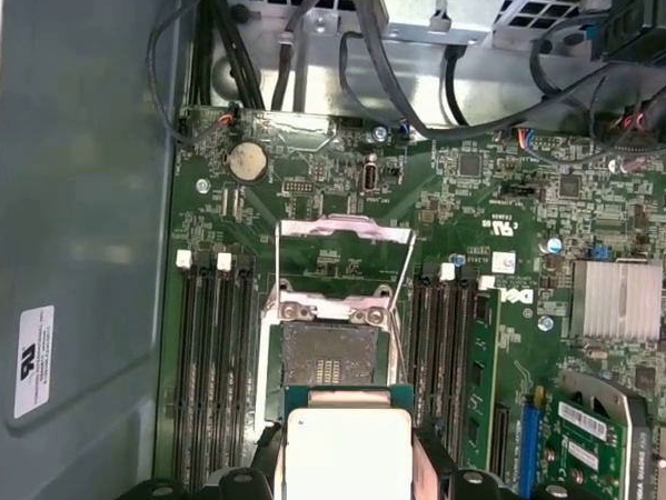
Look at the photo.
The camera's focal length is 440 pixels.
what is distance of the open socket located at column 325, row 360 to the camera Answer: Roughly 238 mm from the viewpoint.
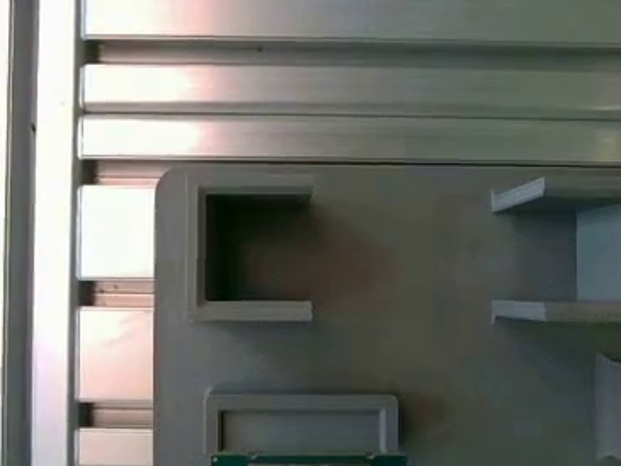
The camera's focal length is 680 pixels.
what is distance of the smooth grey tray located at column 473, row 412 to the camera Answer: Roughly 215 mm from the viewpoint.
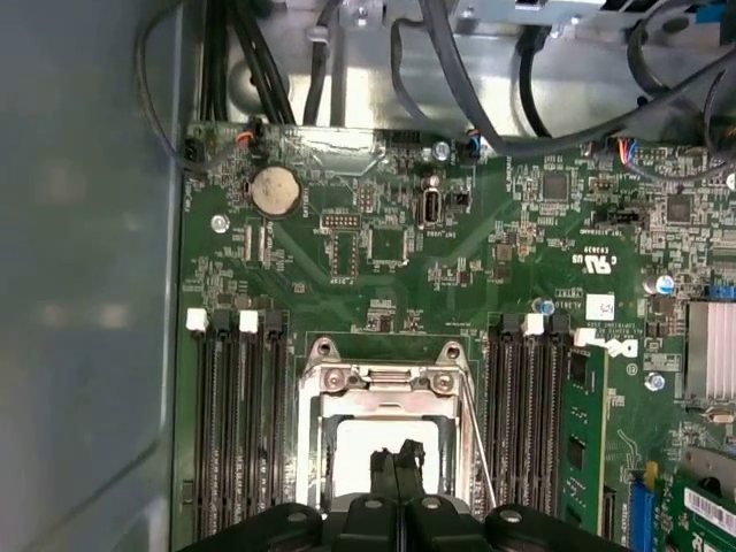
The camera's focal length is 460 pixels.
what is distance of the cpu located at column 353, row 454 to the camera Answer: Roughly 190 mm from the viewpoint.
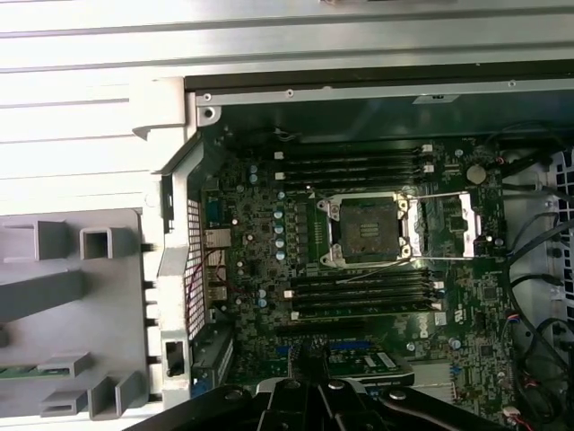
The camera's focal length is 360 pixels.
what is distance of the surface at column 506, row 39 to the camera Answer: Roughly 390 mm from the viewpoint.
